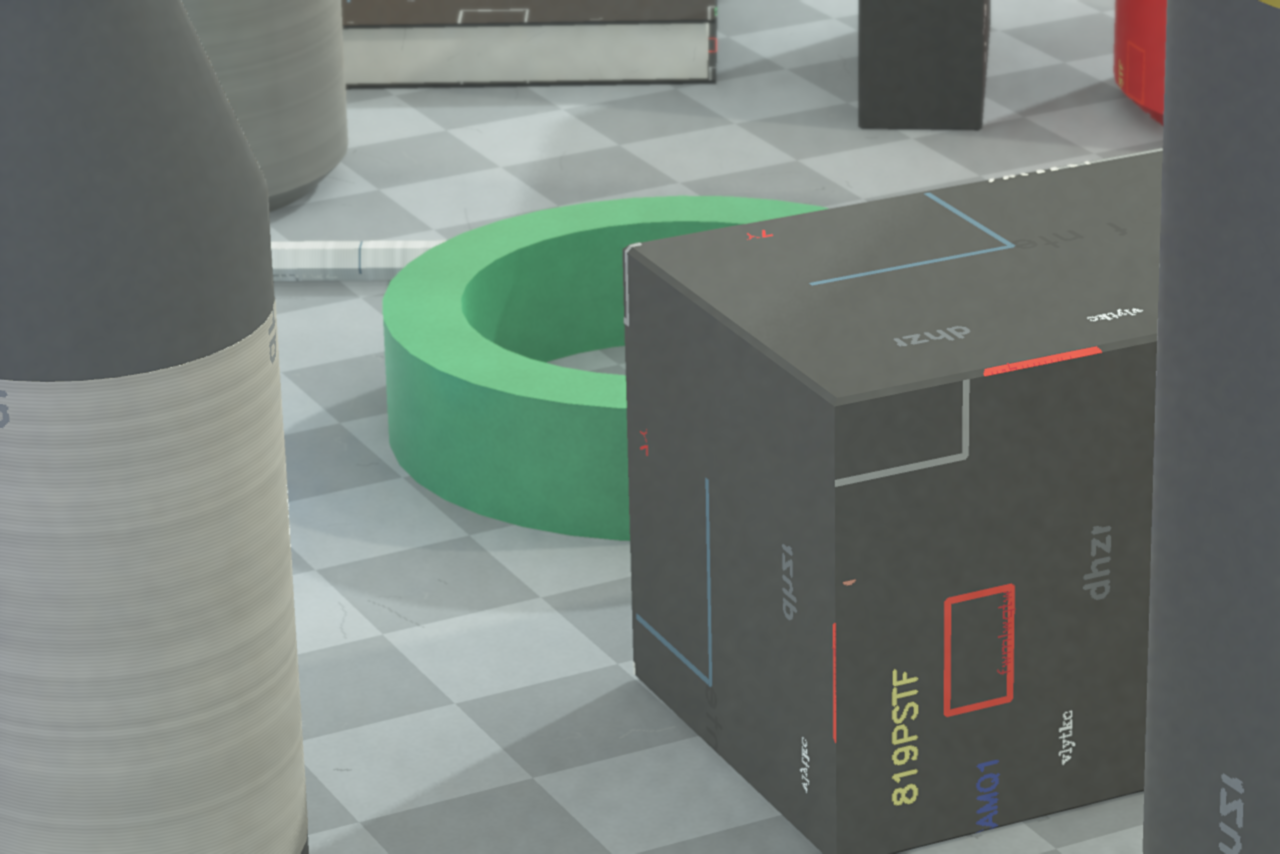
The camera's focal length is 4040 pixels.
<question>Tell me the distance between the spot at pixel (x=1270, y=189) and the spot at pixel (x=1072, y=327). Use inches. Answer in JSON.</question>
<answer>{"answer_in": 5.4}</answer>
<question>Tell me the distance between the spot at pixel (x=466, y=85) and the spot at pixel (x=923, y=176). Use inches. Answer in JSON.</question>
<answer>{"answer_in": 4.6}</answer>
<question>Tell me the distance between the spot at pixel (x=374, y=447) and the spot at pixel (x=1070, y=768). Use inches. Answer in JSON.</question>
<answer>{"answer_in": 7.0}</answer>
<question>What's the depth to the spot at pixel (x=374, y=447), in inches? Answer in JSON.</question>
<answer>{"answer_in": 28.0}</answer>
